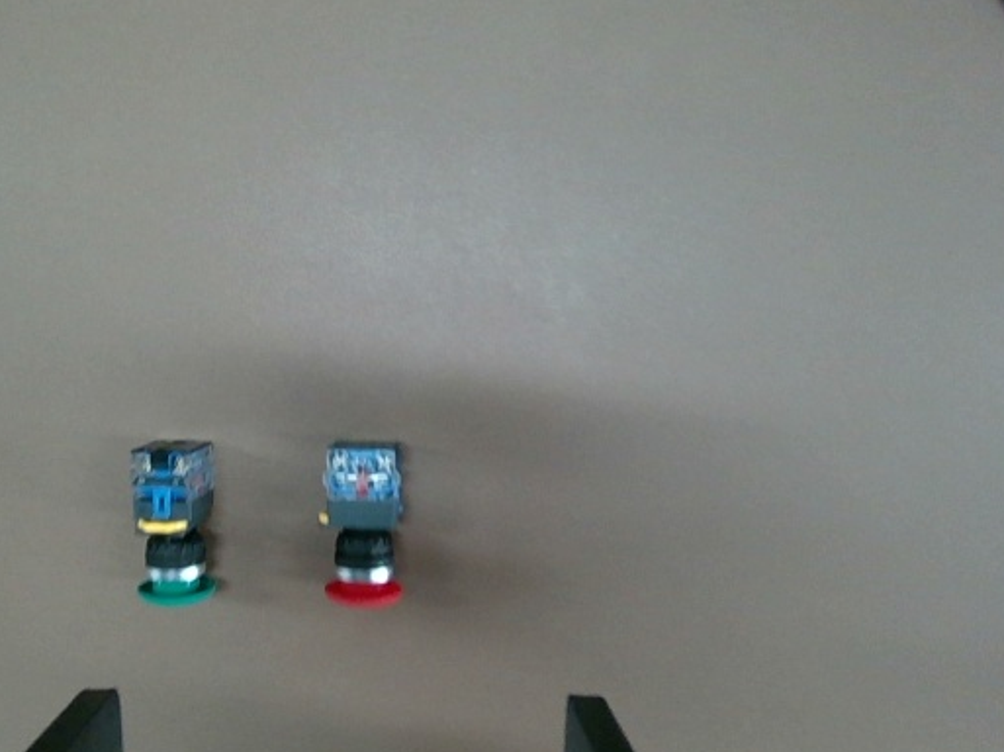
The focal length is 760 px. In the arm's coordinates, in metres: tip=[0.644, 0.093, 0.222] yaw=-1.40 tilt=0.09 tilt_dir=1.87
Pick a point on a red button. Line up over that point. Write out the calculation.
Red button: at (363, 521)
Going straight down, the gripper lands at: (414, 498)
Error right in the picture ≈ -0.023 m
Error up in the picture ≈ -0.005 m
Picture right, in the arm's axes = (cos(yaw), sin(yaw)) = (cos(-1.40), sin(-1.40)) = (0.170, -0.985)
Picture up, in the arm's axes = (-sin(yaw), cos(yaw)) = (0.985, 0.170)
Move = error right * picture right + error up * picture up = -0.023 * (0.170, -0.985) + (-0.005) * (0.985, 0.170) = (-0.009, 0.022) m
New position = tip + move = (0.644, 0.093) + (-0.009, 0.022) = (0.635, 0.115) m
Distance to move = sqrt((-0.009)^2 + 0.022^2) = 0.024 m
Lined up before moving (within 0.02 m)? 0.024 >= 0.02, so no
